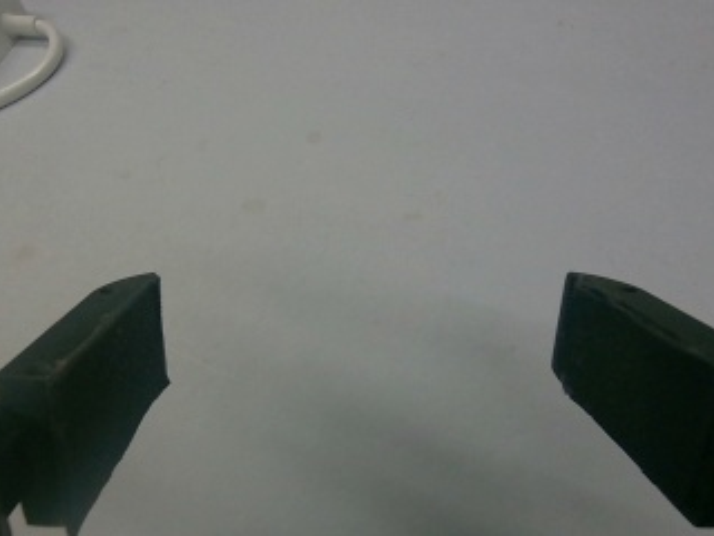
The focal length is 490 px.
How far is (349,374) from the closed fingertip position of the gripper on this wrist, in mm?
34

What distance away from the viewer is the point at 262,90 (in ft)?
0.733

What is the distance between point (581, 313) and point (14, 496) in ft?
0.304

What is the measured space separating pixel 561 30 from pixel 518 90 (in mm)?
55

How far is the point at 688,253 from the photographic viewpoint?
6.24 inches

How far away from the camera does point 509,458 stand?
0.123 m

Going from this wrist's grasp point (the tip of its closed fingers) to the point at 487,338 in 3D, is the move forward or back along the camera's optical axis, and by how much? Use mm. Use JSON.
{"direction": "forward", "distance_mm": 31}

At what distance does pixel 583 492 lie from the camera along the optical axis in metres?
0.118

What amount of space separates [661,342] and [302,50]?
0.219 m

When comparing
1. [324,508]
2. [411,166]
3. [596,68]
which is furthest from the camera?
[596,68]

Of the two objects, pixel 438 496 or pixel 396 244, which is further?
pixel 396 244

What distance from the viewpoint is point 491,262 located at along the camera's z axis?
15.9 cm

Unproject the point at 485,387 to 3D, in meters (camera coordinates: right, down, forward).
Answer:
(0.034, 0.032, 0.134)

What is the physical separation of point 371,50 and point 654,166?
0.134 m

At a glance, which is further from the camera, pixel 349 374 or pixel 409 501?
pixel 349 374

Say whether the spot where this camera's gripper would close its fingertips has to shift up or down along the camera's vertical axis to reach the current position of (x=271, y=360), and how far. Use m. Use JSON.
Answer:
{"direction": "down", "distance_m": 0.021}

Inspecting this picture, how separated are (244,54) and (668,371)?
0.768 ft

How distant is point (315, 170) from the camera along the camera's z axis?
188mm

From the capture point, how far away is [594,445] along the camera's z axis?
125 millimetres

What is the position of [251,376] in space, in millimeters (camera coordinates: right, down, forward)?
(-31, 31, 138)

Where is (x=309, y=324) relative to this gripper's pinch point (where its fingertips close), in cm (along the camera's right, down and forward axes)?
(-1.4, 1.1, 3.5)

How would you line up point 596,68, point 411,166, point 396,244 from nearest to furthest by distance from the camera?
1. point 396,244
2. point 411,166
3. point 596,68

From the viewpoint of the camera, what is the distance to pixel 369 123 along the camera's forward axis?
0.204 m

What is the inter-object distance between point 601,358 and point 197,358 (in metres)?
0.106

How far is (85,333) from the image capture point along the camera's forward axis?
0.067 m

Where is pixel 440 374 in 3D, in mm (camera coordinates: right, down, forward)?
(23, 29, 137)

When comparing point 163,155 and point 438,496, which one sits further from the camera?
point 163,155
